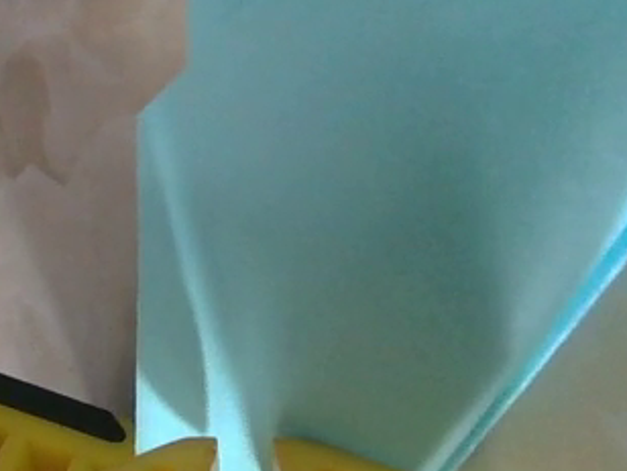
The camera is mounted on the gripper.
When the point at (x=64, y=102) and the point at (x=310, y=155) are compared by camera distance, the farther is the point at (x=64, y=102).
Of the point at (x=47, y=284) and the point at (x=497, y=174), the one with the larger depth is the point at (x=47, y=284).
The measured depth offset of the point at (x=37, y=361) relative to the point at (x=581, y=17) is 4.7 inches.
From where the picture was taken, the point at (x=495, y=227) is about 2.9 inches away.
